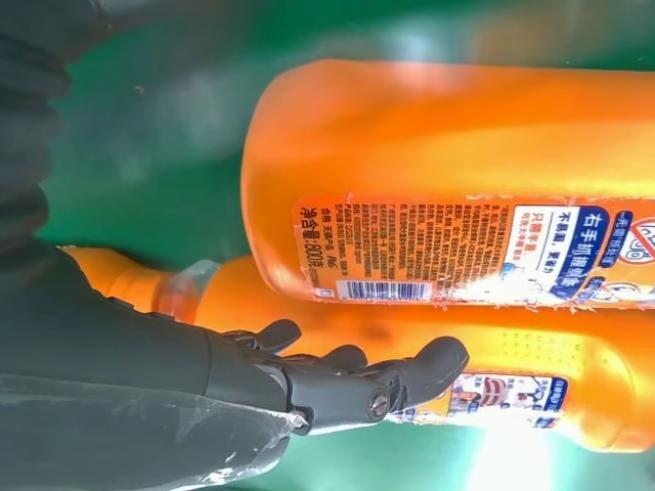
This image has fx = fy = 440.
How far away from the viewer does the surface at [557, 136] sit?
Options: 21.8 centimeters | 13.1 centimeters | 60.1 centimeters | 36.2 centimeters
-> 13.1 centimeters
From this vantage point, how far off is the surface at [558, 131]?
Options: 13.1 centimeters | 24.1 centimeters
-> 13.1 centimeters
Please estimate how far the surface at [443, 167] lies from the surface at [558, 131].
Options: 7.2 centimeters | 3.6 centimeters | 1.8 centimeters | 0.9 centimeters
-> 3.6 centimeters
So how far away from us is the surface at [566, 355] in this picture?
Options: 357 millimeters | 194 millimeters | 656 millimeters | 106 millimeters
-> 194 millimeters
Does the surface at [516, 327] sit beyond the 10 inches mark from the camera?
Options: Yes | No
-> No
